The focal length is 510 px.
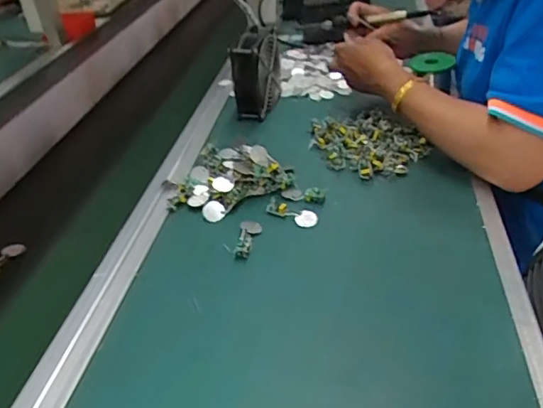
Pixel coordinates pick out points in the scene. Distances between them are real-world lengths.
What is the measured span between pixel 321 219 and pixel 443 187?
15.9cm

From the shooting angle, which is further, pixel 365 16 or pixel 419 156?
pixel 365 16

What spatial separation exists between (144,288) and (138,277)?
2.1cm

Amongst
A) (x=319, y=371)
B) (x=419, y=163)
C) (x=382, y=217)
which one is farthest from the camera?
(x=419, y=163)

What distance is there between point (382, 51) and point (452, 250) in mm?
320

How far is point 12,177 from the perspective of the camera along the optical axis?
2.308 ft

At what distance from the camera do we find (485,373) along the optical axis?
42.3cm

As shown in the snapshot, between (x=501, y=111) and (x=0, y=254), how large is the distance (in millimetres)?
579

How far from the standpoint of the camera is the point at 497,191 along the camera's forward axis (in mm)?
600

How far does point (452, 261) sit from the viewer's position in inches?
21.00

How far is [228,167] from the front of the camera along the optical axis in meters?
0.64

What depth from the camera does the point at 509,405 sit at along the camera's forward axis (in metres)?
0.40

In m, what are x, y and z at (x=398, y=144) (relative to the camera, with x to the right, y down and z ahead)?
(0.169, -0.079, 0.681)

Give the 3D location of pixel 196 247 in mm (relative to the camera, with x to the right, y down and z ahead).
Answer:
(-82, 47, 560)

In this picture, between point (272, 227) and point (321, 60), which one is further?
point (321, 60)

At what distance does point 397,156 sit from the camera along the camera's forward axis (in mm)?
665

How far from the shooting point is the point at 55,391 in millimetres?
427

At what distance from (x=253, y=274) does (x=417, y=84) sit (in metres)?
0.32

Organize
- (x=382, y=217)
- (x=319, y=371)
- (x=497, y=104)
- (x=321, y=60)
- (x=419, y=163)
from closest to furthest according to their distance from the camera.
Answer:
(x=319, y=371), (x=497, y=104), (x=382, y=217), (x=419, y=163), (x=321, y=60)

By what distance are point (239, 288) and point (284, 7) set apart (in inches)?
41.29

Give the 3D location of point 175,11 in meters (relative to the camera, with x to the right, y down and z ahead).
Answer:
(-0.244, -0.491, 1.307)

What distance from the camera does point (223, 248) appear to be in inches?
21.97

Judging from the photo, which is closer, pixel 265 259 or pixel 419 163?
pixel 265 259
